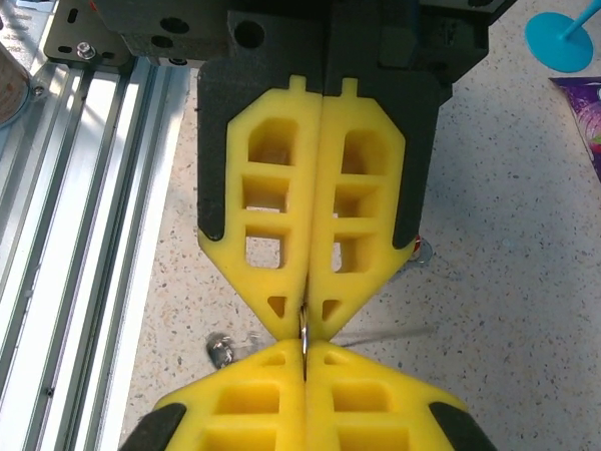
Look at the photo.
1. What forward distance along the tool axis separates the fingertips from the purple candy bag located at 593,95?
About 30.4 cm, forward only.
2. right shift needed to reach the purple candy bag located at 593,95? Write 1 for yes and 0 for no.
1
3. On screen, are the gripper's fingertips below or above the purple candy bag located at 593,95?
The gripper's fingertips appear below the purple candy bag located at 593,95 in the shot.
